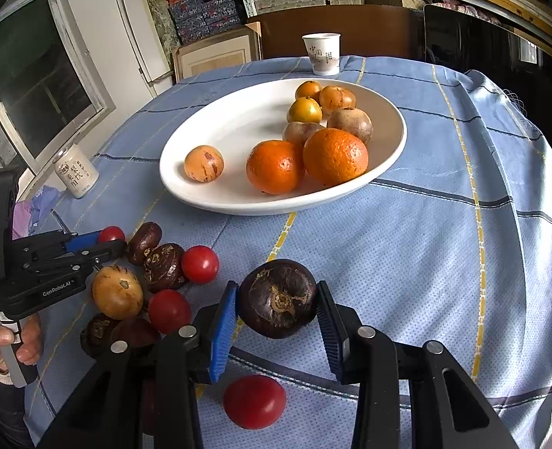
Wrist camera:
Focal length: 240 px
In terms of distance from the camera, by what margin does the point at column 319, row 246 exceed the point at column 271, row 396? Report lengths in centimetres. No need to be exact. Return JSON. Answer: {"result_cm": 7}
Tell me the distance from the viewpoint to the white plate seen at column 231, row 127. Report lengths in centimetres. No need to be exact. Return JSON. Answer: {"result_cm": 29}
How far is the point at column 172, row 102 from where the picture was taken? Report lengths in centimetres. No need to be exact. Return JSON. Answer: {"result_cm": 47}
Depth to the point at column 207, row 389, please. Report lengths in centimetres. No need to be exact. Return JSON. Answer: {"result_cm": 12}
Tell me how far into the scene the point at column 227, row 256 sits, measured from the camera. Report lengths in centimetres. No need to be exact. Return JSON. Answer: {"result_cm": 18}
Find the distance between the point at column 92, row 185 and the camera. Report lengths in centimetres. No need to be exact. Return JSON. Answer: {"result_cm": 32}
